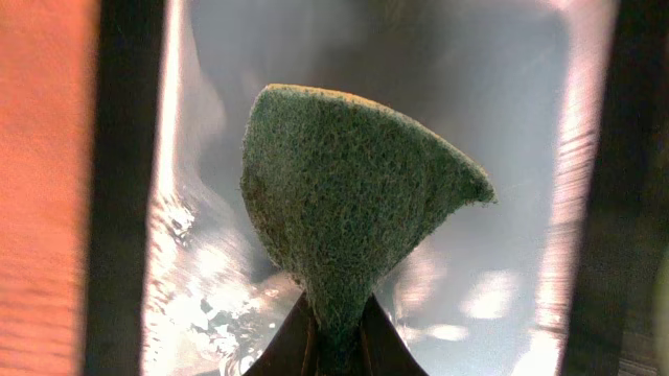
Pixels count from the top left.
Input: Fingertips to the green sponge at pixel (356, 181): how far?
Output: 4 centimeters
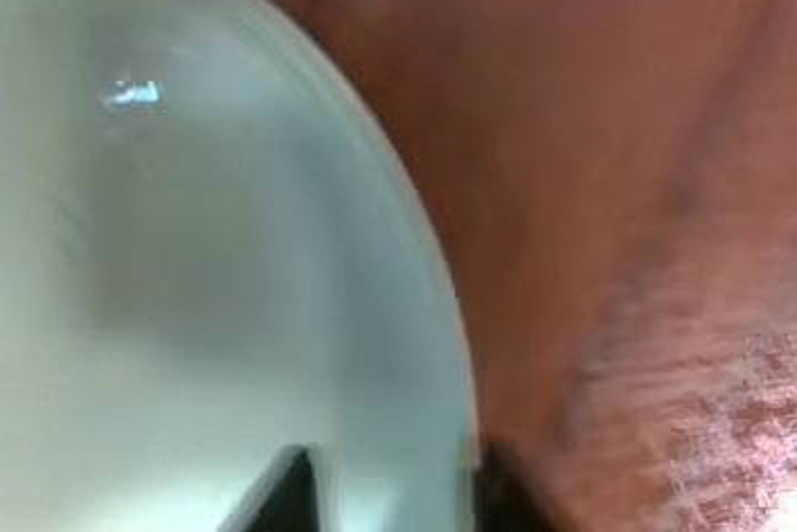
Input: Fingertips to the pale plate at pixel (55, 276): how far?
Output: 8 centimeters
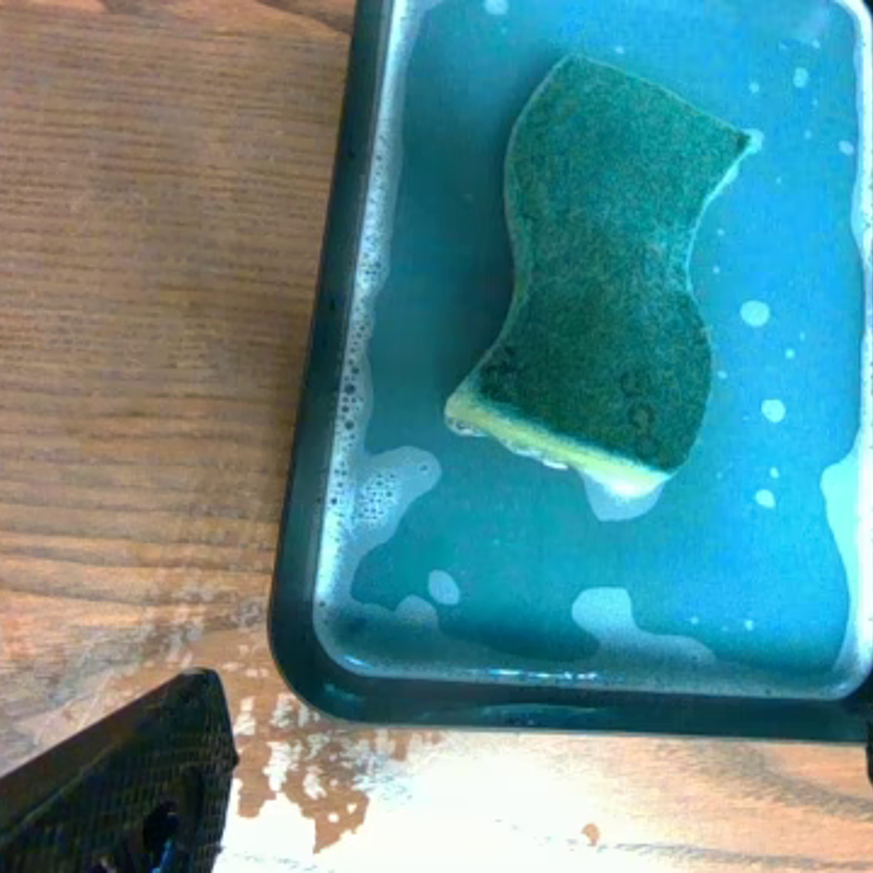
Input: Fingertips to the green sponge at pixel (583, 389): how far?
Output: 13 centimeters
